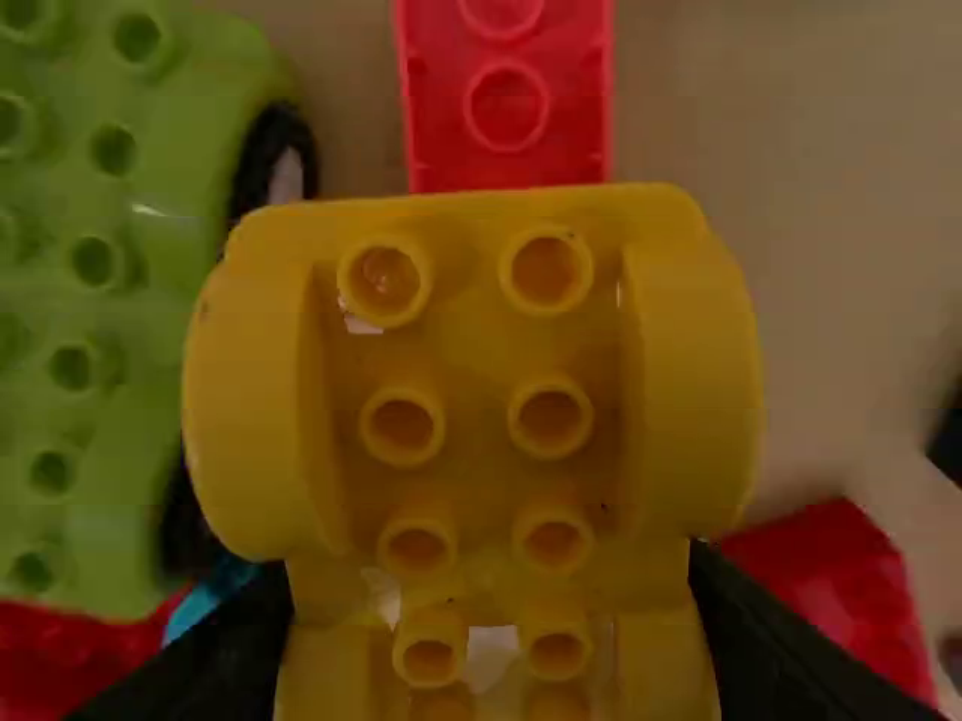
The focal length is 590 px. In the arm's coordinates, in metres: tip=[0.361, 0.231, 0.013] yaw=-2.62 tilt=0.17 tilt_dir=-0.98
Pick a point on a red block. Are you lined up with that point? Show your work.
Red block: at (505, 78)
Spot straight below the gripper: (497, 579)
Gap right in the picture ≈ 0.001 m
Gap up in the picture ≈ 0.077 m
Picture right, in the arm's axes = (cos(yaw), sin(yaw)) = (cos(-2.62), sin(-2.62)) = (-0.867, -0.498)
Picture up, in the arm's axes = (-sin(yaw), cos(yaw)) = (0.498, -0.867)
Move = gap right * picture right + gap up * picture up = 0.001 * (-0.867, -0.498) + 0.077 * (0.498, -0.867) = (0.037, -0.067) m
New position = tip + move = (0.361, 0.231) + (0.037, -0.067) = (0.398, 0.164) m
Distance to move = sqrt(0.037^2 + (-0.067)^2) = 0.077 m
Lined up (within 0.02 m)? 0.077 >= 0.02, so no
